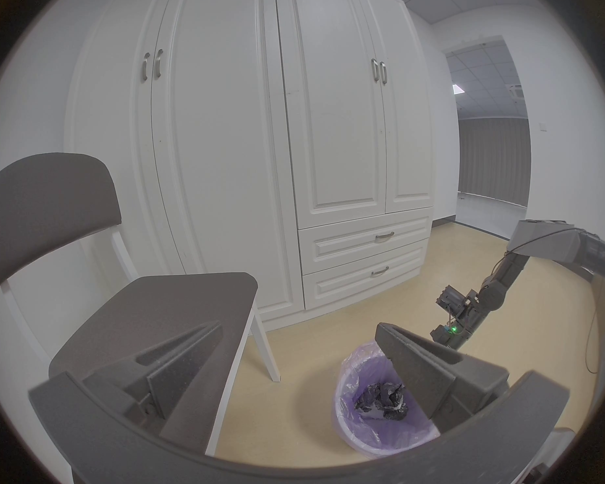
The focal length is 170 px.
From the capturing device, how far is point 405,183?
2.207ft

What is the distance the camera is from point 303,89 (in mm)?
417

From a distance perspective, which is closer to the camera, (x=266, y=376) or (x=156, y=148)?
(x=156, y=148)

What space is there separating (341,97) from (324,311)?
0.869 meters

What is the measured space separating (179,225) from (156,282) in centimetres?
19.1

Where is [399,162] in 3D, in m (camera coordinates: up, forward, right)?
(0.340, 0.624, 0.413)

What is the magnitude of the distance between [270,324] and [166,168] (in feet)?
2.252

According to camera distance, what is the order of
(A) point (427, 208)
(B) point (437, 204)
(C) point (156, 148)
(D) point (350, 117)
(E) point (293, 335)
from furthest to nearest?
1. (B) point (437, 204)
2. (A) point (427, 208)
3. (E) point (293, 335)
4. (D) point (350, 117)
5. (C) point (156, 148)

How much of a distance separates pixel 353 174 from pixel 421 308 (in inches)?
28.29

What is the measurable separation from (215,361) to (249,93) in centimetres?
60.9

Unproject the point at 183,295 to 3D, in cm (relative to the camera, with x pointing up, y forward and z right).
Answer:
(-10.2, 27.0, -22.3)

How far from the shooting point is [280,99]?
409mm

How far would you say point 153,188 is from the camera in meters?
0.373

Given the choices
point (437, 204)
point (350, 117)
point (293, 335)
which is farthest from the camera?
point (437, 204)

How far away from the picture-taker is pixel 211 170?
41.9cm

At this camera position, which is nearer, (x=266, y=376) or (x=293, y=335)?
(x=266, y=376)

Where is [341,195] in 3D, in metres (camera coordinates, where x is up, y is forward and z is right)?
(0.167, 0.584, 0.138)

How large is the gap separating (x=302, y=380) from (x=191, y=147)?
2.647 feet

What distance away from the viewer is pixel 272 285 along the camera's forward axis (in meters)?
0.610

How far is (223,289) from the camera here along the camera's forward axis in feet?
0.964

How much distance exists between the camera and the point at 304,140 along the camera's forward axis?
47.8cm

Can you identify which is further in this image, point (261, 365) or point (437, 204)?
point (437, 204)

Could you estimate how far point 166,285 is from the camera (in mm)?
302
